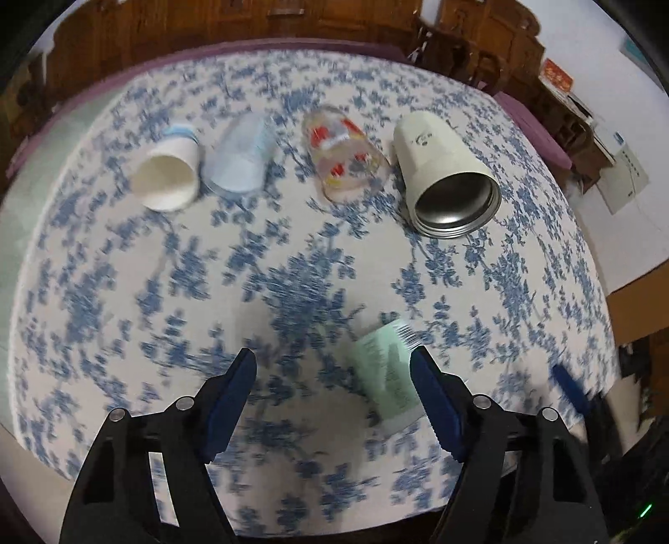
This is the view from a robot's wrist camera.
How far away does point (x=328, y=475) sit from the point where this was shot?
Options: 702 millimeters | 330 millimeters | 155 millimeters | 1493 millimeters
155 millimeters
How far away does point (x=362, y=116) sit from the point where this was shot?
Options: 191 millimeters | 314 millimeters
314 millimeters
How far away does point (x=524, y=190) sit from the point where this was shot?
Options: 689 millimeters | 324 millimeters
324 millimeters
